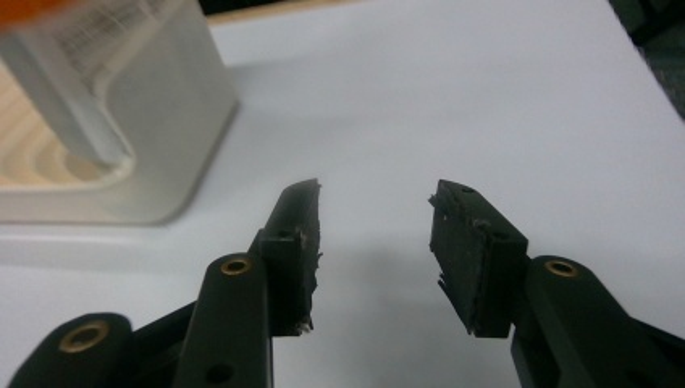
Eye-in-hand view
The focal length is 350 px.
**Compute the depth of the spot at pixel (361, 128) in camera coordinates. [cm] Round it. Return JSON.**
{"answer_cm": 23}

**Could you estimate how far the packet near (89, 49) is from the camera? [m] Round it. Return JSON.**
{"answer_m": 0.16}

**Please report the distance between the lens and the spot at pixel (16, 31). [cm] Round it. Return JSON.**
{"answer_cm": 13}

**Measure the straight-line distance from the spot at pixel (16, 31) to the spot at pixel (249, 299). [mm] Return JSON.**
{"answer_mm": 152}

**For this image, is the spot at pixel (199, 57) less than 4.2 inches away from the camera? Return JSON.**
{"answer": false}

